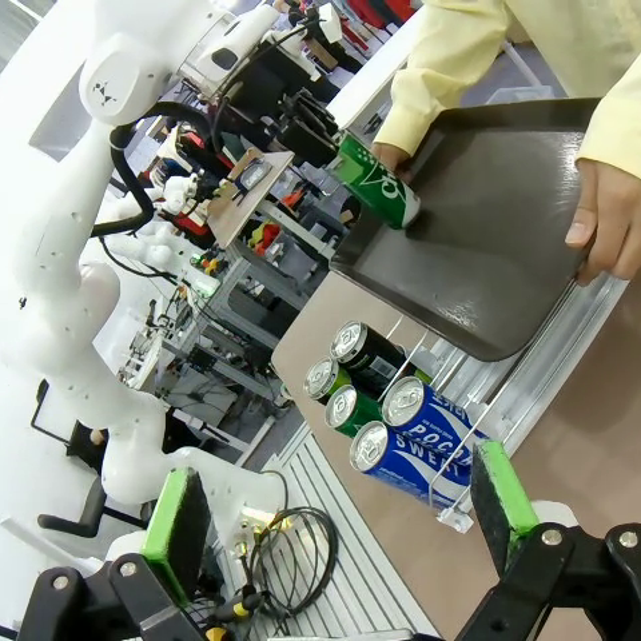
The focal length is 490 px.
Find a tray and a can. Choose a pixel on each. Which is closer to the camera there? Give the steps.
Tray: at (493, 254), depth ~ 48.3 cm
Can: at (379, 179), depth ~ 53.8 cm
Compare the depths: 48.3 < 53.8
Answer: tray
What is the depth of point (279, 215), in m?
2.419
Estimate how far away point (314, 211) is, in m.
3.186
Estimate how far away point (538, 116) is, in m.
0.507
